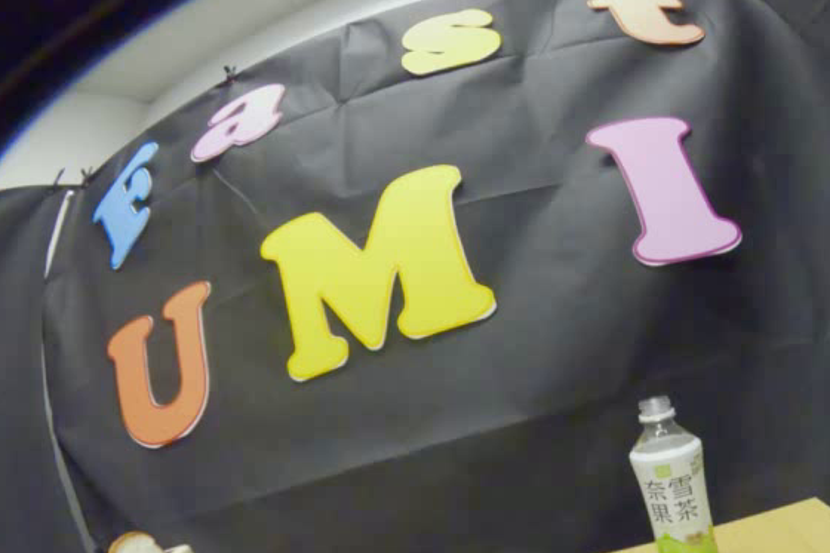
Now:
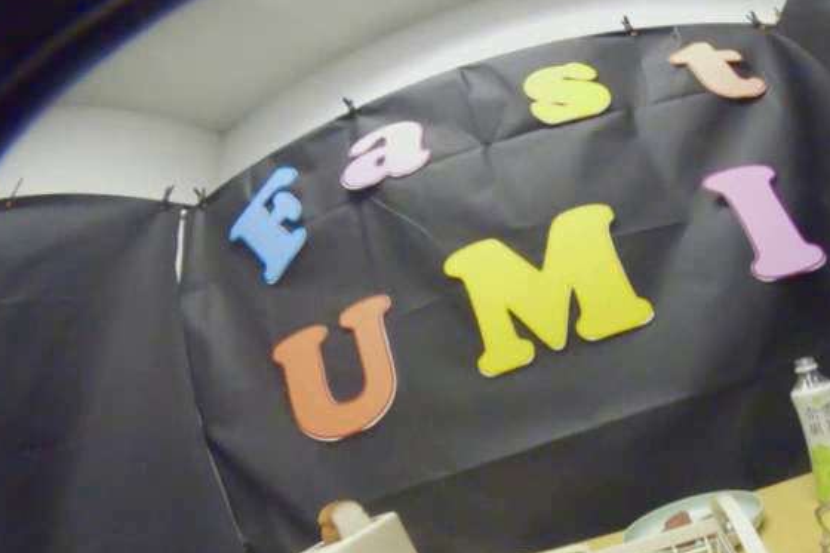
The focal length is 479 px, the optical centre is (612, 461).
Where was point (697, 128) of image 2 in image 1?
[600, 76]
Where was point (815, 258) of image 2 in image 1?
[727, 238]
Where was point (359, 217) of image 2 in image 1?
[199, 192]
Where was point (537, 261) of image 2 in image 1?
[360, 238]
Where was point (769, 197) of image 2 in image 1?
[675, 158]
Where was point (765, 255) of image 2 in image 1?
[655, 231]
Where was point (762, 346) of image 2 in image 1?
[637, 354]
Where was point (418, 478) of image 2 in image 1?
[232, 497]
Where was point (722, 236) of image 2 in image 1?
[601, 204]
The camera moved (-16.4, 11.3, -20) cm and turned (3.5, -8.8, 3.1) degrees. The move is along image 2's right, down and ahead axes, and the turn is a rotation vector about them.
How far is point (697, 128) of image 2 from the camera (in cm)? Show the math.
Same point in image 1: (600, 76)
Lens distortion: too large to triangulate
Depth: about 80.8 cm
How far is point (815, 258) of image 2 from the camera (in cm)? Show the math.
Same point in image 1: (727, 238)
Lens distortion: too large to triangulate
Depth: about 83.0 cm
